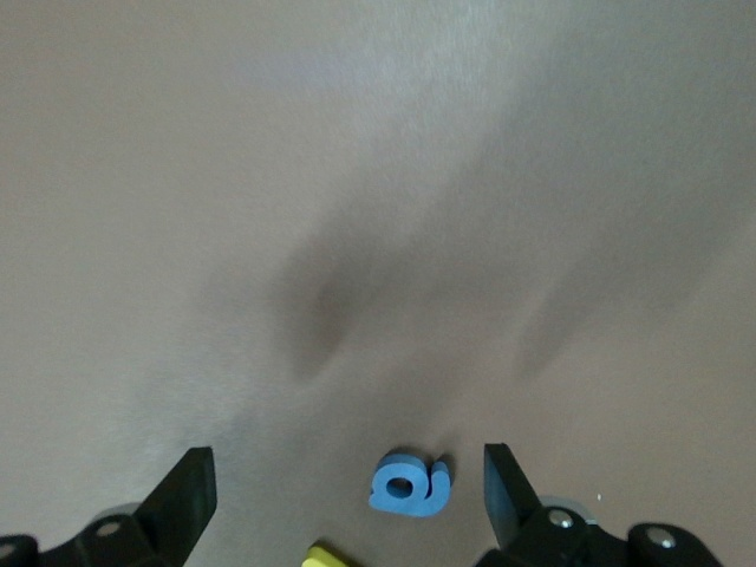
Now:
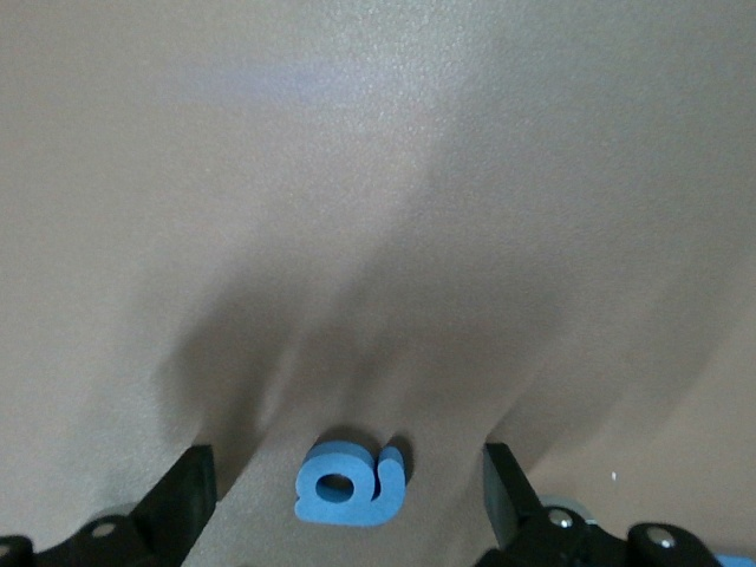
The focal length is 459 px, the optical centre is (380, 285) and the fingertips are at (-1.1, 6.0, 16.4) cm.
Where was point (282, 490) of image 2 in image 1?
[359, 485]
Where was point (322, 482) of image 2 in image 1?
[391, 483]
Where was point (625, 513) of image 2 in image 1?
[630, 517]
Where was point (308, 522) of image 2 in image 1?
[378, 510]
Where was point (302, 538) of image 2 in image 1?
[370, 521]
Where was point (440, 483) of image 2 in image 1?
[472, 489]
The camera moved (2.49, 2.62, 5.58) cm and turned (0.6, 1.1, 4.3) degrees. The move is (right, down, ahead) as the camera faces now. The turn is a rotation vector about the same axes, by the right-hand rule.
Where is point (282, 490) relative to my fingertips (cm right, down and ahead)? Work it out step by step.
Match in image 1: (359, 485)
Lens distortion: small
Corrected for the turn = (359, 485) rotated by (-0.6, -1.1, -4.3) degrees = (365, 492)
Parallax in x = 365 - 282 = 83 px
Pixels from centre = 365 - 380 = -15 px
Depth = (focal length * move right - pixels from centre * move ahead) / parallax = (459 * 2.49 - (-15) * 5.58) / 83 = (1142.91 - (-83.7)) / 83 = 1226.61 / 83 = 14.8 cm
Right of the camera = (x - centre x) * depth / focal length = (282 - 380) * 14.8 / 459 = -3.2 cm
Down from the camera = (y - centre y) * depth / focal length = (490 - 285) * 14.8 / 459 = 6.6 cm
From the fingertips = (right, down, depth) - fingertips = (-3.2, 6.6, 14.8) - (-1.1, 6.0, 16.4) = (-2.1, 0.6, -1.6) cm
Is that point where the fingertips would close? maybe
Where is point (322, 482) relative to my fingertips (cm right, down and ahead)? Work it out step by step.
Match in image 1: (391, 483)
Lens distortion: small
Corrected for the turn = (391, 483) rotated by (-0.6, -1.1, -4.3) degrees = (397, 488)
Parallax in x = 397 - 322 = 75 px
Pixels from centre = 397 - 380 = 17 px
Depth = (focal length * move right - pixels from centre * move ahead) / parallax = (459 * 2.49 - 17 * 5.58) / 75 = (1142.91 - 94.86) / 75 = 1048.05 / 75 = 14.0 cm
Right of the camera = (x - centre x) * depth / focal length = (322 - 380) * 14.0 / 459 = -1.8 cm
Down from the camera = (y - centre y) * depth / focal length = (482 - 285) * 14.0 / 459 = 6.0 cm
From the fingertips = (right, down, depth) - fingertips = (-1.8, 6.0, 14.0) - (-1.1, 6.0, 16.4) = (-0.7, 0.0, -2.4) cm
Is that point where the fingertips would close? yes
